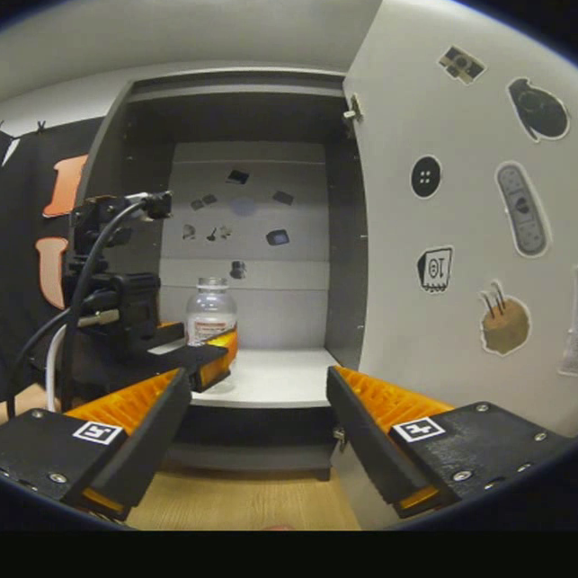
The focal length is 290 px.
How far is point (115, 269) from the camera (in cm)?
43.6
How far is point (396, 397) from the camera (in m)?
0.102
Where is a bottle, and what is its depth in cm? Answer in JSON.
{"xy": [211, 308], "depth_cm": 36.0}
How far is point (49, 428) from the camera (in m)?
0.062
